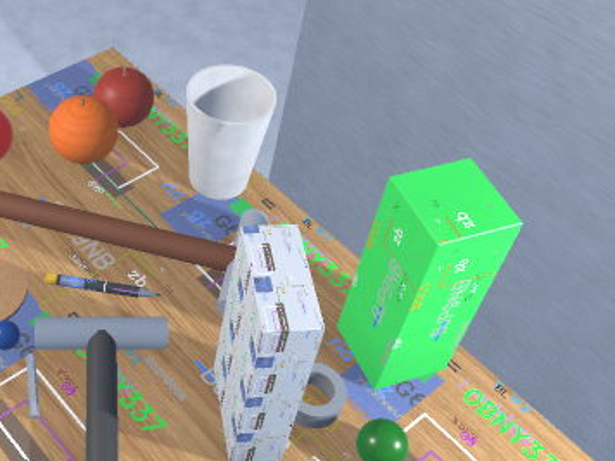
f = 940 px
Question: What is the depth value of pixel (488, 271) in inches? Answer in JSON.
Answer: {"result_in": 28}

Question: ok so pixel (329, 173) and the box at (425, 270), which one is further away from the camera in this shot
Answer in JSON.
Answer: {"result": "pixel (329, 173)"}

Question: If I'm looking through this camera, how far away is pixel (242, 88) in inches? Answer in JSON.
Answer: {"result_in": 35}

